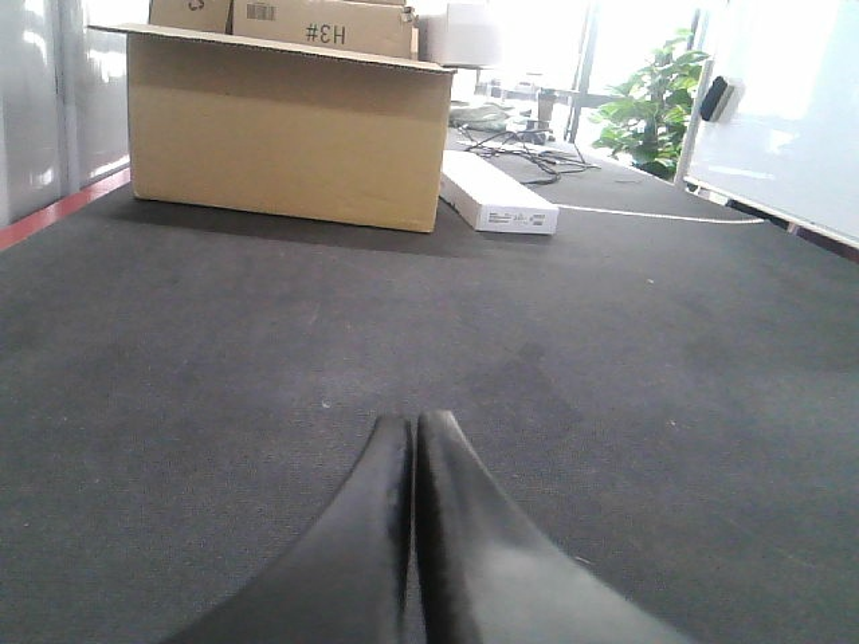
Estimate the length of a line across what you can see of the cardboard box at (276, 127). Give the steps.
Physical span ≈ 44.5 cm
Endpoints: (129, 109), (443, 148)
Apparent span = sqrt((443 - 129)^2 + (148 - 109)^2) = 316 px
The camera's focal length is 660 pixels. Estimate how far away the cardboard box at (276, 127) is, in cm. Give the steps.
Distance = focal length * physical span / apparent span = 660 * 44.5 / 316 = 92.9 cm
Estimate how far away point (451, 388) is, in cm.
54.6
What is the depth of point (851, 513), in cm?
44.5
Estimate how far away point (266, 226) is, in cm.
94.8
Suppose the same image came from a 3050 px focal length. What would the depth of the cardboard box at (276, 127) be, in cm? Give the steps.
Distance = focal length * physical span / apparent span = 3050 * 44.5 / 316 = 429.5 cm
